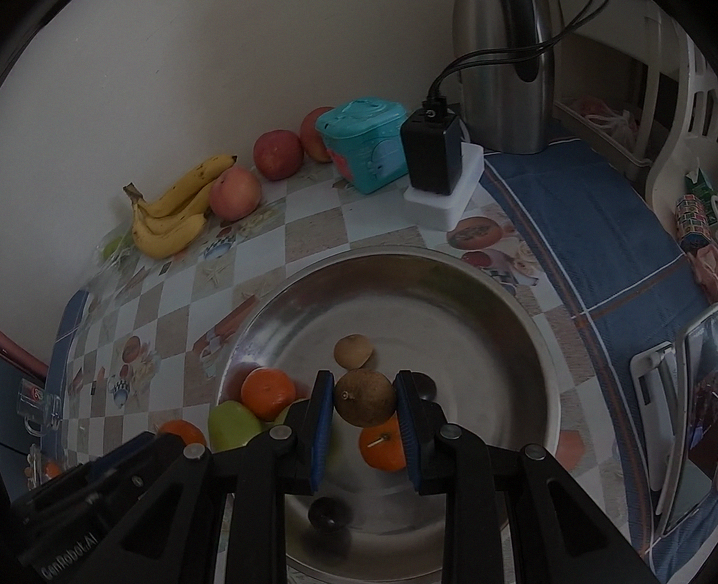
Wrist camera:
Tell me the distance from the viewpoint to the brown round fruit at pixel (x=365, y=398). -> 0.105 metres
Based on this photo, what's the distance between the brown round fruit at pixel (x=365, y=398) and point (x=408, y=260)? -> 0.122 metres
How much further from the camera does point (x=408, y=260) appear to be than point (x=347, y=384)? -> 0.095 metres
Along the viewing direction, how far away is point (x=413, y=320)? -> 0.208 metres
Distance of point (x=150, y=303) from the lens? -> 0.323 metres
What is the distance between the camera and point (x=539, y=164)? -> 0.264 metres
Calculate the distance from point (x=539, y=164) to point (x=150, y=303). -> 0.540 metres
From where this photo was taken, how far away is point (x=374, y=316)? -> 0.219 metres
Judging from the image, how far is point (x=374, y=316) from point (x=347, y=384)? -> 0.112 metres
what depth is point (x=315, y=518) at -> 0.134 metres
